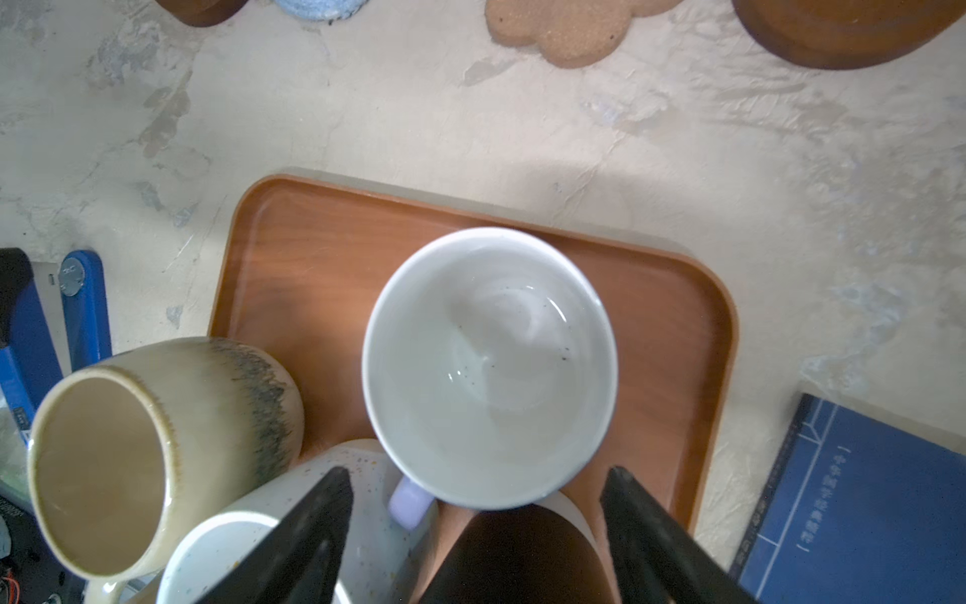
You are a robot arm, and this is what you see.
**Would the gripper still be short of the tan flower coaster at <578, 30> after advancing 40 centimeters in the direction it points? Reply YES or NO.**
NO

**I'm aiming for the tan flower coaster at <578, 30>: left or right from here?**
From the hand's current position, the tan flower coaster at <578, 30> is to the right.

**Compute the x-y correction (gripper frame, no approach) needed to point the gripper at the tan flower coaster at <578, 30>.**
The in-plane displacement from the gripper axis to the tan flower coaster at <578, 30> amounts to 6.0 centimeters right and 12.7 centimeters up.

